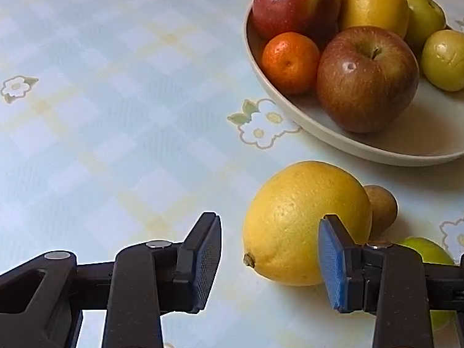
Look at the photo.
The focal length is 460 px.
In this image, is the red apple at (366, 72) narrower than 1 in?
No.
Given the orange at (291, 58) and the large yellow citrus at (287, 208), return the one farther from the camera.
The orange.
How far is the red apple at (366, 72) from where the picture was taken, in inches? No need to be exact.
10 in.
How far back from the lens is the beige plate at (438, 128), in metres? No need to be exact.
0.32 m.
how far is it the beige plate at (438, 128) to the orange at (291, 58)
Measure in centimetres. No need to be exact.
12 cm.
